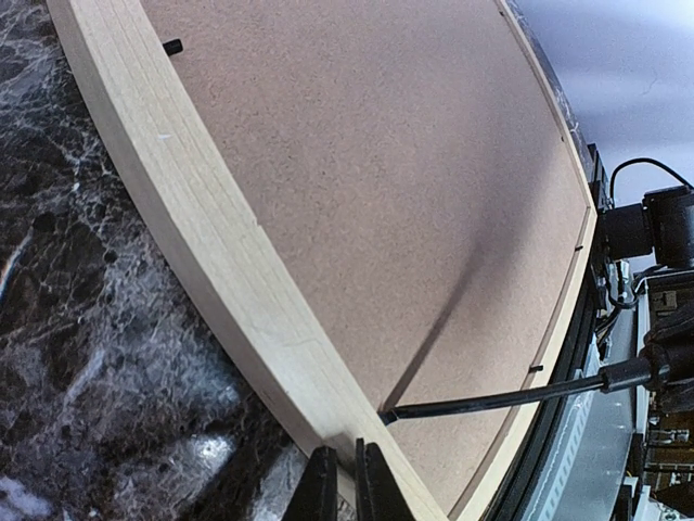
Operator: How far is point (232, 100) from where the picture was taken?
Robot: Point (232, 100) sits about 9.5cm away.
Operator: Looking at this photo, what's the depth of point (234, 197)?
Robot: Around 8.4cm.
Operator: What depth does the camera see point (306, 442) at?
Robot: 9.8cm.
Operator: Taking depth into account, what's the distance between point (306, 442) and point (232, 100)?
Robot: My estimate is 9.9cm.
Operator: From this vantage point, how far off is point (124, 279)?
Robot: Approximately 8.7cm.
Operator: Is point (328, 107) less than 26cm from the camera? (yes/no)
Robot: yes
